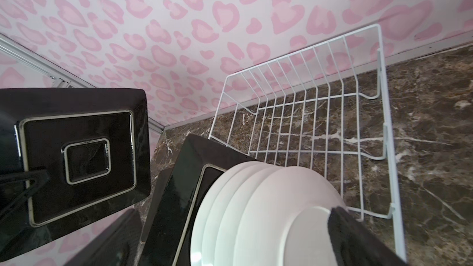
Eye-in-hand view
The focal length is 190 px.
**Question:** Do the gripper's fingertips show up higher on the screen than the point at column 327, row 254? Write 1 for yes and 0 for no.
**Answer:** 1

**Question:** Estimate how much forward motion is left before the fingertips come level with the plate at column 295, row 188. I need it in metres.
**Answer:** 0.114 metres

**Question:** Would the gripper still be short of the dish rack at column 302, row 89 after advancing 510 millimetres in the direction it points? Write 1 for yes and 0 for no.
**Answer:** 0

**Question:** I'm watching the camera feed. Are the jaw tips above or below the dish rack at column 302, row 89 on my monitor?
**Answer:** below

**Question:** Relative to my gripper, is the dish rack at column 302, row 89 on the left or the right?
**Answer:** right

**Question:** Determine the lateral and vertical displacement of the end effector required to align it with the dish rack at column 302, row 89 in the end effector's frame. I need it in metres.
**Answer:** right by 0.171 metres; down by 0.087 metres

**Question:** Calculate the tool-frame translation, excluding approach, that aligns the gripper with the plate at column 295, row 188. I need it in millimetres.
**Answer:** right by 77 millimetres; down by 105 millimetres

